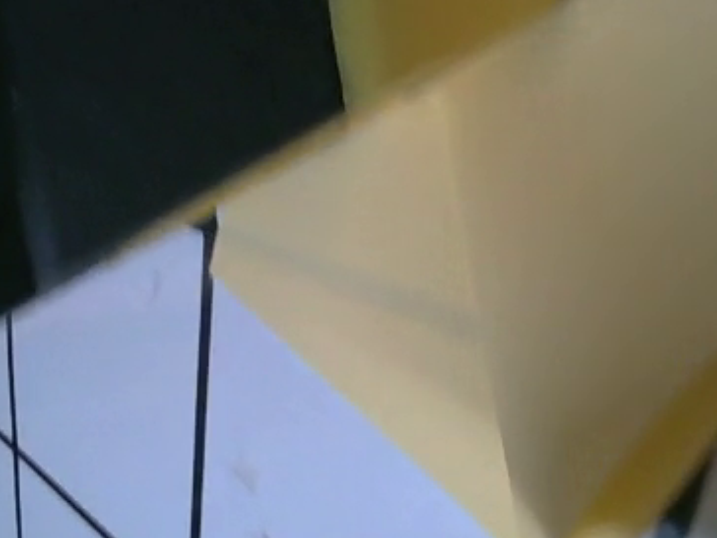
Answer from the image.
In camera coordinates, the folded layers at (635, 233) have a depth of 4 inches.
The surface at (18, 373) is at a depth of 9 inches.
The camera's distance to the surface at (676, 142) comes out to 4 inches.
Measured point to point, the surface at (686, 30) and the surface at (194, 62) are 2 inches apart.
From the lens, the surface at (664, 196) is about 4 inches away.
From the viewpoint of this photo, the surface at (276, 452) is 6 inches away.
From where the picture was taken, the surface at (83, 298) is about 8 inches away.
